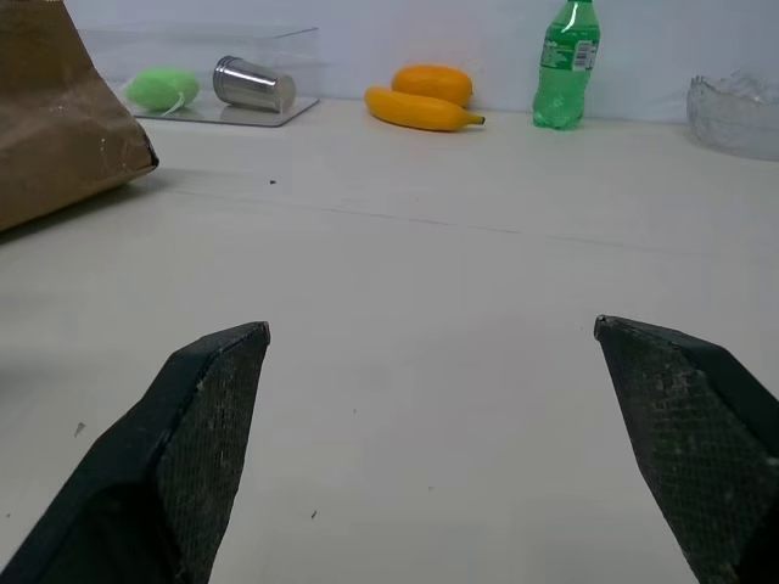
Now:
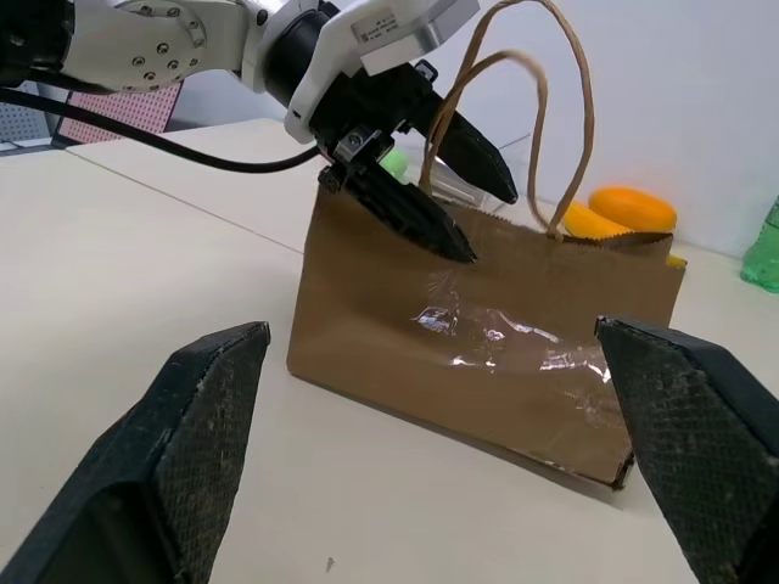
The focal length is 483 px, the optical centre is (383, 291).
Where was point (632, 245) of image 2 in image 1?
moved
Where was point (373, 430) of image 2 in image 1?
[135, 311]
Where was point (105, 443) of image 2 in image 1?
on the gripper
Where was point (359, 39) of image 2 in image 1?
out of view
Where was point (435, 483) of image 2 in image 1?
hidden
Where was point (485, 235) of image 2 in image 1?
moved
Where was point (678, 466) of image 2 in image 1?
on the gripper
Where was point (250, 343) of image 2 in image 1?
on the gripper
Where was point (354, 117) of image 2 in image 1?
out of view
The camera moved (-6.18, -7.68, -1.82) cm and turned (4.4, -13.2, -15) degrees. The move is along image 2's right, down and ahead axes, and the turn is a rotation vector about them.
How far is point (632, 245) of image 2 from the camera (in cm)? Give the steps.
In image 1: it moved, so can't triangulate
Depth by eye: about 24.1 cm
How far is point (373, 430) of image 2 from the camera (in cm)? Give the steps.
In image 1: (135, 311)
Lens distortion: small
With the camera's turn undone = (135, 311) rotated by (-4.4, 13.2, 15) degrees = (260, 299)
Shift in y = 299 - 430 = -131 px
Pixels from centre = 299 - 291 = 8 px
Depth = (focal length * move down - pixels from centre * move ahead) / shift = (483 * (-7.68) - 8 * (-1.82)) / (-131) = (-3709.44 - (-14.56)) / (-131) = -3694.88 / (-131) = 28.2 cm
